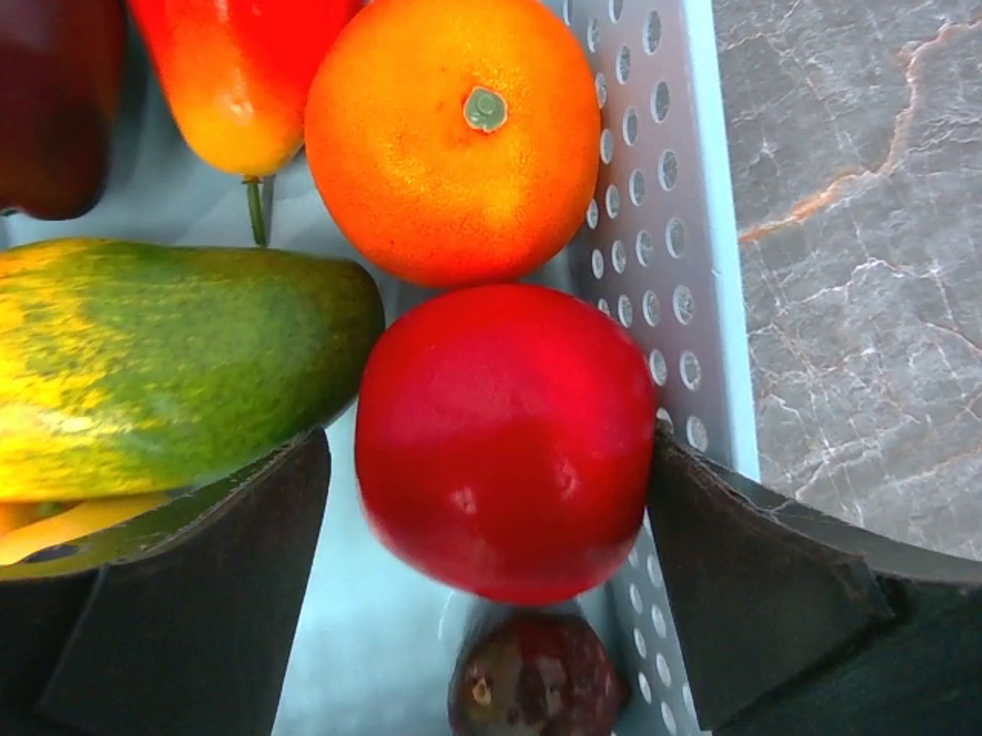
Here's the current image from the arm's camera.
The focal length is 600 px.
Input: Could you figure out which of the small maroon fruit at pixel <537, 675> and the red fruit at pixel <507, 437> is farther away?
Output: the small maroon fruit
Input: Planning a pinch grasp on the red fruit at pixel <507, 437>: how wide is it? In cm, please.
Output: about 7 cm
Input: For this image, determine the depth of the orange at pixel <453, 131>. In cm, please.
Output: about 13 cm
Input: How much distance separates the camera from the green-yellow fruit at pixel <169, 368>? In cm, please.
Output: about 13 cm
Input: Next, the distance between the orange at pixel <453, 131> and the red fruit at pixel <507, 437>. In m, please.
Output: about 0.07 m
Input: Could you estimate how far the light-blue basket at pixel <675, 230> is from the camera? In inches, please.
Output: about 5 in
